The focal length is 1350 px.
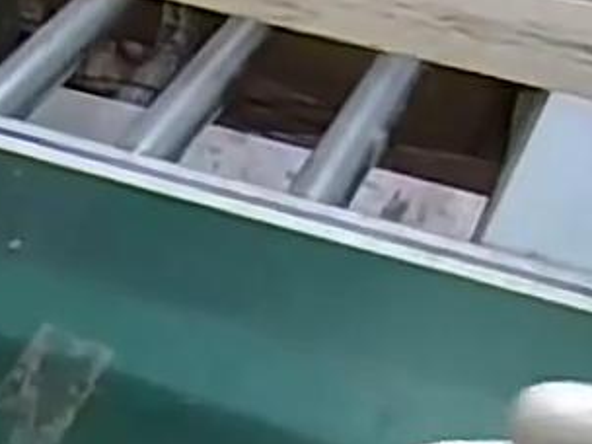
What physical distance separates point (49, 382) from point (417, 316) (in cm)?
25.6

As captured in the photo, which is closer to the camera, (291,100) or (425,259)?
(425,259)

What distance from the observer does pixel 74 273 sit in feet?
3.065

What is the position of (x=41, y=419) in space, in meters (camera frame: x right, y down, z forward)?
(-0.155, 0.120, 0.817)

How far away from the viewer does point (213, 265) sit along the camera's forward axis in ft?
3.187

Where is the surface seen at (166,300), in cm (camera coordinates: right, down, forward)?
(-9.0, 5.5, 93.1)

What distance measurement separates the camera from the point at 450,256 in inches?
38.50

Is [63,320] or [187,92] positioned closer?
[63,320]

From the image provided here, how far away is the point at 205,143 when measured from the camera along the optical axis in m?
1.448

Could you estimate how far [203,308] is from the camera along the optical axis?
0.931m

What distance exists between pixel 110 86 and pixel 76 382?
41.84 inches

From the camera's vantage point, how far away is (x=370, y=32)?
51.9 cm

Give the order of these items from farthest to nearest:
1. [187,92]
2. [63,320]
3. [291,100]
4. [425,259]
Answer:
[291,100]
[187,92]
[425,259]
[63,320]

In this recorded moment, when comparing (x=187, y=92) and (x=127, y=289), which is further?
(x=187, y=92)

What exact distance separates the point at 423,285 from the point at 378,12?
47.3 cm

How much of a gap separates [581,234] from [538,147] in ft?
0.286

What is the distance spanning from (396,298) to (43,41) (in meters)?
0.472

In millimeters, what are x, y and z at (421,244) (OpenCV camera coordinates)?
(92, 16, 993)

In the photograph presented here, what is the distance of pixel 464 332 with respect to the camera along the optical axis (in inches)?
35.84

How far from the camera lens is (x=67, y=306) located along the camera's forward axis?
90.2 centimetres

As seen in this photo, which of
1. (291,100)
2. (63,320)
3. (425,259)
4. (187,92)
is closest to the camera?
(63,320)

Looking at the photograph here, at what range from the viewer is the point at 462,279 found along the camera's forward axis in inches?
37.92

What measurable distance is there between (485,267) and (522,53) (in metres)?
0.475
